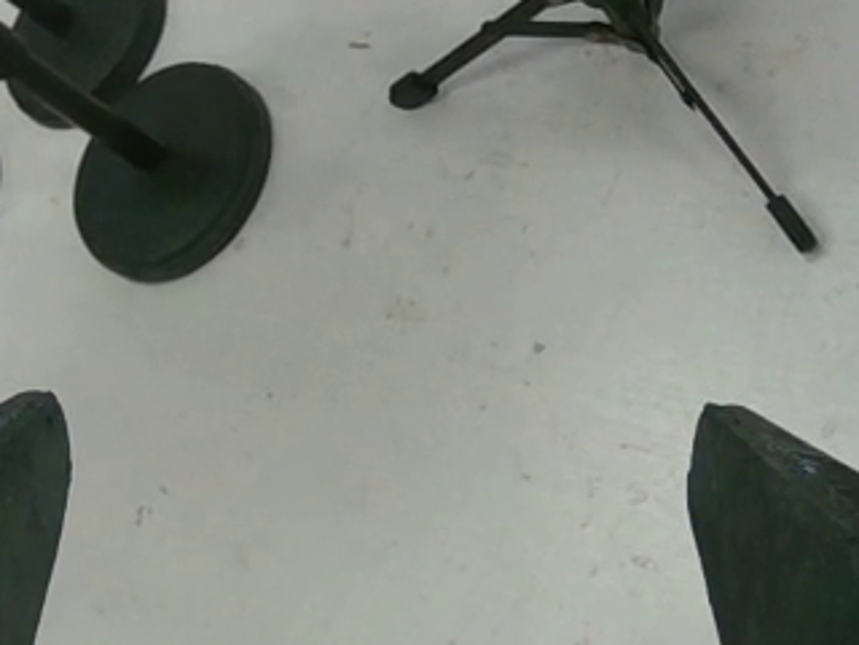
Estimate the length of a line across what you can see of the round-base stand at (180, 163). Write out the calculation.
Actual size ≈ 11.2 cm
Edge pixels: (110, 269), (238, 77)
Size in the image = √((238 - 110)² + (269 - 77)²) = 231 px
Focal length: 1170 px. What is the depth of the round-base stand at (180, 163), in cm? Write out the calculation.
Depth = focal length × actual size / size in the image = 1170 × 11.2 / 231 = 56.7 cm
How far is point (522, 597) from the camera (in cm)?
42.2
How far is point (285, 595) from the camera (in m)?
0.472
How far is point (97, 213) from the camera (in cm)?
58.5
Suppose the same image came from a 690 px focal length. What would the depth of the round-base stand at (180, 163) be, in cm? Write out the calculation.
Depth = focal length × actual size / size in the image = 690 × 11.2 / 231 = 33.5 cm
